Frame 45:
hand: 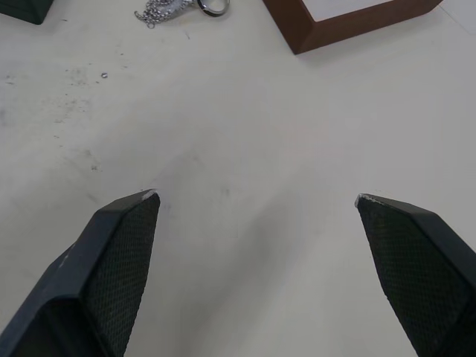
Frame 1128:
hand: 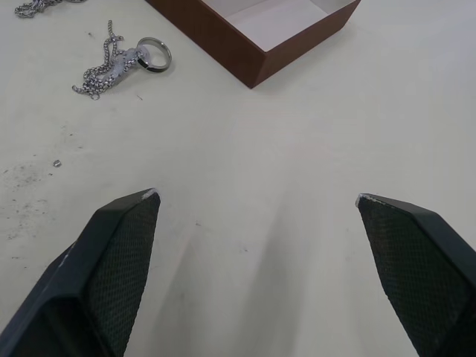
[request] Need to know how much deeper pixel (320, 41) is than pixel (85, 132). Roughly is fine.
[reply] 11 cm.
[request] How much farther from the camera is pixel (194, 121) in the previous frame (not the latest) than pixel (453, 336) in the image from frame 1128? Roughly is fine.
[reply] 10 cm.
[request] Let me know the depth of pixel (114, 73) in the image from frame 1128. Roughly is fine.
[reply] 16 cm.
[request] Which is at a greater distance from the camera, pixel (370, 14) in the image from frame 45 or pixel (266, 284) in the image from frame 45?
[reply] Pixel (370, 14) in the image from frame 45.
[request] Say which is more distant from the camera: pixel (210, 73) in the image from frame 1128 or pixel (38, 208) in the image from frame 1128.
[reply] Pixel (210, 73) in the image from frame 1128.
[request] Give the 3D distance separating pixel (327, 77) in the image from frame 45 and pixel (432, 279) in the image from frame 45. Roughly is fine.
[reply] 17 cm.
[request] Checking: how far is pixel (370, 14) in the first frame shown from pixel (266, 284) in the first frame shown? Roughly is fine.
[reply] 19 cm.
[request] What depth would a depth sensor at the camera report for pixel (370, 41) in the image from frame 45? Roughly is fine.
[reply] 23 cm.
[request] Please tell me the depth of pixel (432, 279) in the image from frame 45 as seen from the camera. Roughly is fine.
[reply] 7 cm.
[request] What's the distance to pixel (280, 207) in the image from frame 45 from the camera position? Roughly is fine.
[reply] 16 cm.
